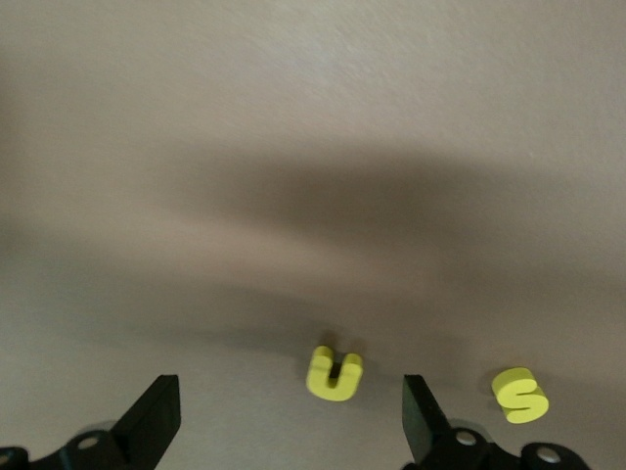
Estimate depth: the surface at (100, 411).
Answer: 20.7cm
How far away does the surface at (111, 436) sit from the point where this was shot?
Answer: 10.8cm
What's the depth of the surface at (13, 165) in this frame?
Answer: 16.4cm
Let me know the depth of the surface at (575, 105).
Answer: 13.5cm
what's the real distance the surface at (575, 105) to the surface at (62, 257)
Answer: 22.4cm
I'd like the distance from the camera to the surface at (249, 94).
Answer: 14.5cm
